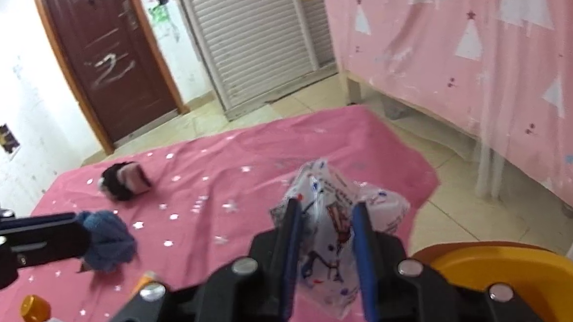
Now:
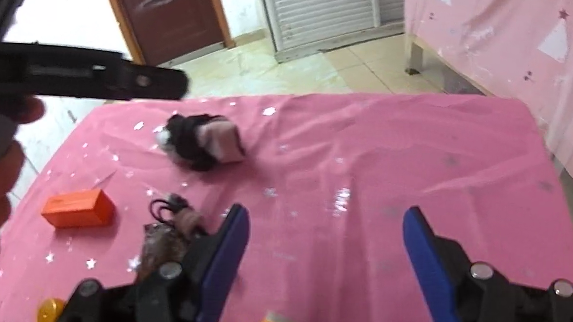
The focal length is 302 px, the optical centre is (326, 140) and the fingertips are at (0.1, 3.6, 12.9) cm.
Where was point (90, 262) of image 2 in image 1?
[57, 273]
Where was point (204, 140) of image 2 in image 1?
[122, 179]
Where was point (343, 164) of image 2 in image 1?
[207, 181]
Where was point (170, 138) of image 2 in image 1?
[103, 182]
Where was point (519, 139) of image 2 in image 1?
[344, 136]
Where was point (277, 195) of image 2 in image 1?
[166, 208]
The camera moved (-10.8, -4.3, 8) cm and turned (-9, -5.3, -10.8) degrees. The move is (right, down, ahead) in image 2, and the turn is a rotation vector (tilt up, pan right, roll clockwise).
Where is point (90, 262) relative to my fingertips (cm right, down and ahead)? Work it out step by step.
Same point in image 1: (57, 273)
Lens distortion: significant, but it mostly cancels in the depth
With the camera's turn undone = (57, 273) rotated by (9, 5.3, 10.8) degrees = (99, 169)
Shift in y = 169 - 262 = -93 px
Pixels from centre = 169 - 140 = 29 px
Depth = (focal length * move down - pixels from centre * move ahead) / shift = (302 * (-4.3) - 29 * 8) / (-93) = (-1298.6 - 232) / (-93) = -1530.6 / (-93) = 16.5 cm
Right of the camera ≈ -18.3 cm
Down from the camera ≈ 9.5 cm
Offset = (right, down, depth) - fingertips = (-18.3, 9.5, 16.5) - (0.1, 3.6, 12.9) = (-18.4, 5.9, 3.6) cm
Between the fingers? no
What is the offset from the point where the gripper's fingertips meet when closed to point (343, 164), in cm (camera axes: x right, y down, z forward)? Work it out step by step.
Same point in image 1: (207, 181)
Lens distortion: too large to triangulate
Depth ≈ 22.2 cm
Right of the camera = (x - centre x) * depth / focal length = (343 - 326) * 22.2 / 302 = 1.2 cm
Down from the camera = (y - centre y) * depth / focal length = (164 - 140) * 22.2 / 302 = 1.8 cm
Offset = (right, down, depth) - fingertips = (1.2, 1.8, 22.2) - (0.1, 3.6, 12.9) = (1.1, -1.8, 9.3) cm
Between the fingers? no
